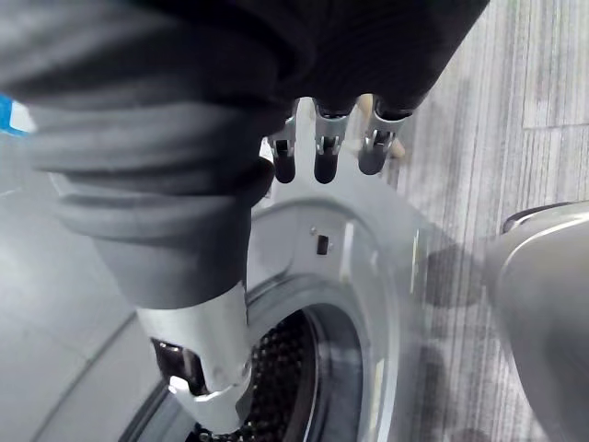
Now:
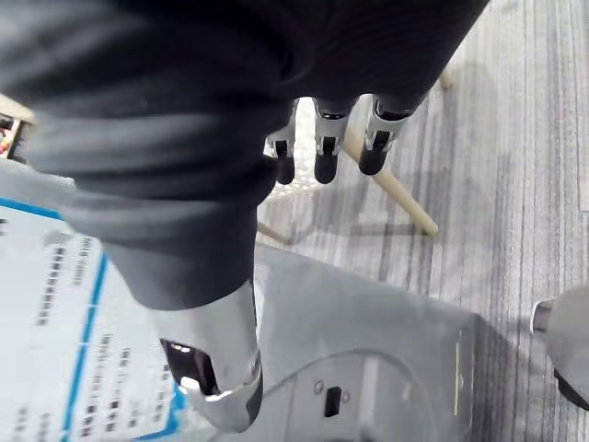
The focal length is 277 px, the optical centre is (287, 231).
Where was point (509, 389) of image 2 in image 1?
[454, 278]
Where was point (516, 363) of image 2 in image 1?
[462, 258]
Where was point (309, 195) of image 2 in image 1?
hidden
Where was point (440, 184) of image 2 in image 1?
hidden
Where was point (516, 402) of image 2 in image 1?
[460, 288]
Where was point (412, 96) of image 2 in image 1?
on the gripper
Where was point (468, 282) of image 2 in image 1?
[427, 197]
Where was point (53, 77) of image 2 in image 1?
on the gripper
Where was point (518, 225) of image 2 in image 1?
[471, 144]
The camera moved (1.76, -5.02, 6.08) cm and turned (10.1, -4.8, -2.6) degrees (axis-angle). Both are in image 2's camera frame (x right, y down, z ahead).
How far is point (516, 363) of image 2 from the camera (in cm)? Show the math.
Match in image 1: (462, 258)
Lens distortion: small
Without the rotation = (462, 258) rotated by (-10.1, 4.8, 2.6) degrees = (501, 321)
Parallax in y = 321 − 363 = -42 px
Pixels from centre = 321 − 231 = 90 px
Depth = (focal length × move down − pixels from centre × move ahead) / parallax = (277 × (-5.02) − 90 × 6.08) / (-42) = (-1390.54 − 547.2) / (-42) = -1937.74 / (-42) = 46.1 cm
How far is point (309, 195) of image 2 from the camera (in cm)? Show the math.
Match in image 1: hidden, so can't triangulate
Estimated depth ≈ 84.3 cm
